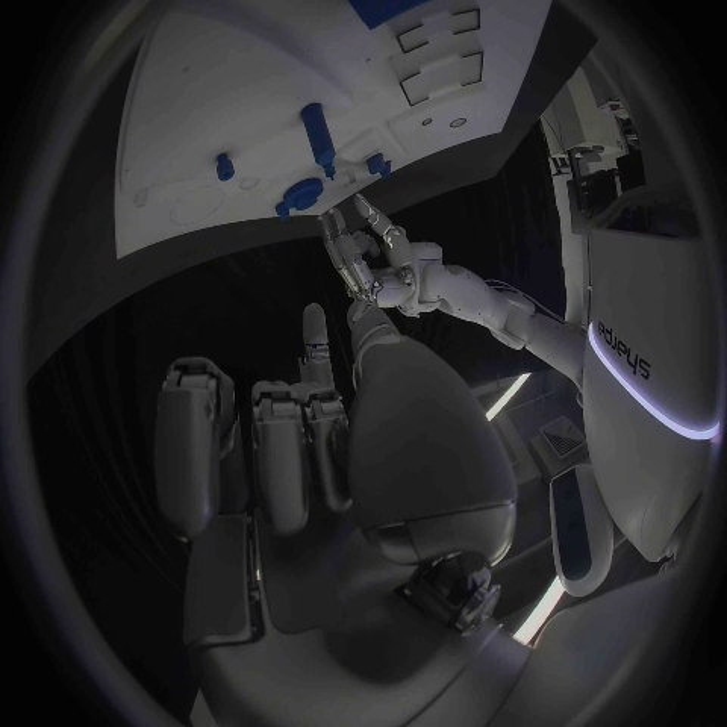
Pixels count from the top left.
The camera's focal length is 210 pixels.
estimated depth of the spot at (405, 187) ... 43.3 cm
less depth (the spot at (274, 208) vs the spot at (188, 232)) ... the spot at (188, 232)
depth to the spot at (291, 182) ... 22.6 cm
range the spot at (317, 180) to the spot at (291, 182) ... 4.1 cm
